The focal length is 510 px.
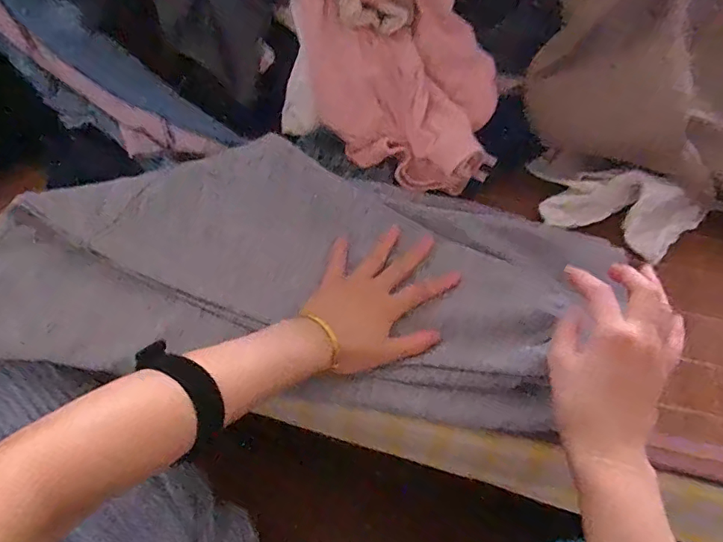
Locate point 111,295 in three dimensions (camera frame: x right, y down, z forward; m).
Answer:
(-0.235, 0.023, 0.464)

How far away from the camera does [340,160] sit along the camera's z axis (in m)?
0.570

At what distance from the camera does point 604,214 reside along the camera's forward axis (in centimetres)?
54.1

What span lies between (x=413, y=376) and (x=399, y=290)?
84 millimetres

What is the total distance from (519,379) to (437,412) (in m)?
0.075

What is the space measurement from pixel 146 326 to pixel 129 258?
7.0cm

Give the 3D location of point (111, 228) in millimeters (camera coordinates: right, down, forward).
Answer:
(-242, -41, 479)

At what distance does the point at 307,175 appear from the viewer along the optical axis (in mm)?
519

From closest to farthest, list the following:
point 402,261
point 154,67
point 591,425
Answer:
point 591,425
point 402,261
point 154,67

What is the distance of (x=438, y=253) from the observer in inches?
19.74

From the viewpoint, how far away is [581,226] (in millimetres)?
540

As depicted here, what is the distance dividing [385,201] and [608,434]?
297mm

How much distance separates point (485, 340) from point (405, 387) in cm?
8.2

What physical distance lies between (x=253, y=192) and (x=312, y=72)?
14.5 centimetres

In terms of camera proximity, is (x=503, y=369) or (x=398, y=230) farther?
(x=398, y=230)

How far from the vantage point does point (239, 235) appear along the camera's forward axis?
1.636 feet

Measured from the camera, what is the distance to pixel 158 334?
17.94 inches

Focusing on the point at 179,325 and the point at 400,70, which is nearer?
the point at 179,325

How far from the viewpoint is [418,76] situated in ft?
1.711

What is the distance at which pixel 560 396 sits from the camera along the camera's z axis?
355 mm

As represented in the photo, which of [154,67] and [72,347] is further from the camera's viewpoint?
[154,67]

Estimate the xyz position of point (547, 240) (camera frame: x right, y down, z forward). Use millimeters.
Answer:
(181, -30, 505)

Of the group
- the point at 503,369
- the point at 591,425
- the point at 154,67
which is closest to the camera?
the point at 591,425
